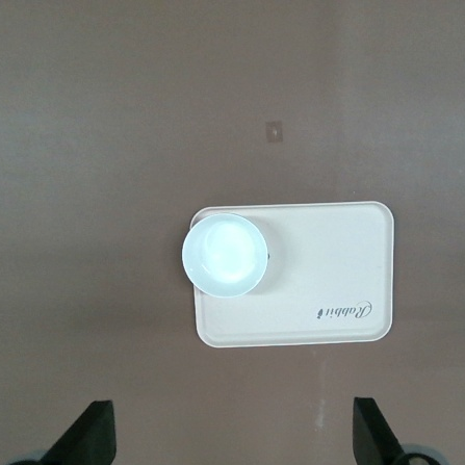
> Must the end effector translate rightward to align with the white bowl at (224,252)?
No.
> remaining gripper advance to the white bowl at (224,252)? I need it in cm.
43.7 cm.
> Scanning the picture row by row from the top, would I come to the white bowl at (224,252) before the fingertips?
Yes.
